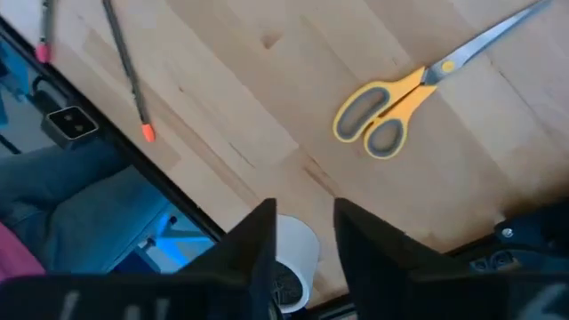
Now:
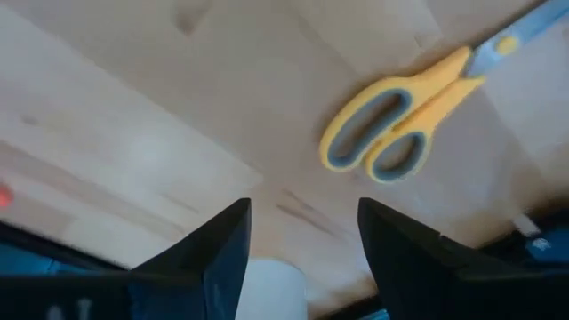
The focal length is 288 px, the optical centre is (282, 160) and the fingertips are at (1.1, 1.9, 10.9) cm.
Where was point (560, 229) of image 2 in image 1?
[522, 220]
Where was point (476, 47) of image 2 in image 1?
[430, 66]
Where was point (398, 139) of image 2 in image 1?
[384, 122]
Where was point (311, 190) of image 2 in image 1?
[327, 158]
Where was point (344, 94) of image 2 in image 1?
[349, 89]
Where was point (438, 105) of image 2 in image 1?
[409, 101]
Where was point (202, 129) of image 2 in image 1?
[266, 106]
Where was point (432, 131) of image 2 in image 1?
[407, 120]
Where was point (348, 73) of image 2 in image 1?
[352, 79]
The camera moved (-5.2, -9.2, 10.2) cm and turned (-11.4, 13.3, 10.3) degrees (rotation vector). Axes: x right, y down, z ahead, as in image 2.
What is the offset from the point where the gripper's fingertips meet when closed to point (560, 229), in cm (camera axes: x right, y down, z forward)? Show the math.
Match in image 1: (522, 220)
Lens distortion: small
Without the rotation = (522, 220) rotated by (11.4, -13.3, -10.3) degrees = (426, 126)
Shift in x = 426 - 560 = -134 px
Pixels from centre = 426 - 282 = 144 px
Depth = (focal length * move right - pixels from centre * move ahead) / shift = (288 * (-5.2) - 144 * 10.2) / (-134) = (-1497.6 - 1468.8) / (-134) = -2966.4 / (-134) = 22.1 cm
Right of the camera ~ 21.6 cm
Down from the camera ~ 5.4 cm
Offset = (right, down, depth) - fingertips = (21.6, 5.4, 22.1) - (1.1, 1.9, 10.9) = (20.5, 3.5, 11.2) cm
Between the fingers? no
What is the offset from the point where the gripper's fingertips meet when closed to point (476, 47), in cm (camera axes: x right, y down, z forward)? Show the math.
Match in image 1: (430, 66)
Lens distortion: small
Without the rotation = (430, 66) rotated by (11.4, -13.3, -10.3) degrees = (339, -12)
Shift in x = 339 - 476 = -137 px
Pixels from centre = 339 - 282 = 57 px
Depth = (focal length * move right - pixels from centre * move ahead) / shift = (288 * (-5.2) - 57 * 10.2) / (-137) = (-1497.6 - 581.4) / (-137) = -2079 / (-137) = 15.2 cm
Right of the camera ~ 10.4 cm
Down from the camera ~ -6.1 cm
Offset = (right, down, depth) - fingertips = (10.4, -6.1, 15.2) - (1.1, 1.9, 10.9) = (9.3, -8.0, 4.3) cm
Between the fingers? no
